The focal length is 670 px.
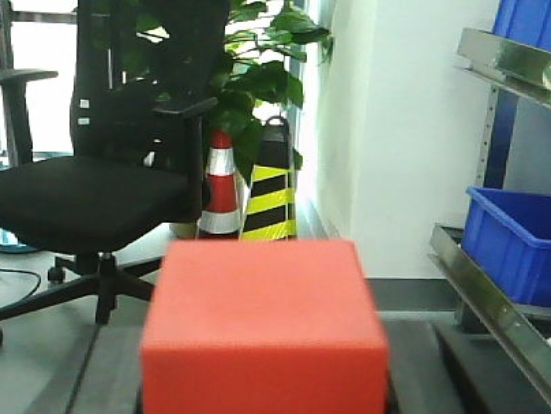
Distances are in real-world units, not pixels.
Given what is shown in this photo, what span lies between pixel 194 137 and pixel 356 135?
1.728 ft

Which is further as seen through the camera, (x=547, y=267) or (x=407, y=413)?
(x=547, y=267)

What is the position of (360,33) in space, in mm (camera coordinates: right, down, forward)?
(256, -522, 2017)

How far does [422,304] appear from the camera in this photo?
7.150 feet

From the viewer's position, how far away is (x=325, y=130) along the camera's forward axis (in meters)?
2.439

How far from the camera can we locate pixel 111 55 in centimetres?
205.6

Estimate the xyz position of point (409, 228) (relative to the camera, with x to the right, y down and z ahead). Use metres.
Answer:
(0.412, 0.066, 2.084)

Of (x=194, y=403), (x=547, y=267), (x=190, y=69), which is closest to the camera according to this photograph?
(x=194, y=403)

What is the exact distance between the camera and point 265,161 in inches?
78.49

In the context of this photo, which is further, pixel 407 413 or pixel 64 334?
pixel 64 334

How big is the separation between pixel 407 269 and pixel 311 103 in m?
0.862

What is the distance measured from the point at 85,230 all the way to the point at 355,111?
913 millimetres

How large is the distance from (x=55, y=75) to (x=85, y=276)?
606 millimetres

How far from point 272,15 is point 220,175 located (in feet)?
2.099

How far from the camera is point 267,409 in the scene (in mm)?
84

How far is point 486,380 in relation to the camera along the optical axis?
9.4cm

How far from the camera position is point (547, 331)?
1.473 meters

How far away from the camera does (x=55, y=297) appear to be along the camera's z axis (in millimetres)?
1935

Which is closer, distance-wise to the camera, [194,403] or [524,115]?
[194,403]

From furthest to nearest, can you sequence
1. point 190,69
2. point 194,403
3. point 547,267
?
point 190,69, point 547,267, point 194,403

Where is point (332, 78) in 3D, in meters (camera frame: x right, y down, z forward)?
(0.199, -0.451, 2.355)

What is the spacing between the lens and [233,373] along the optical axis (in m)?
0.082

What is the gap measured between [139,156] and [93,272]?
378 millimetres
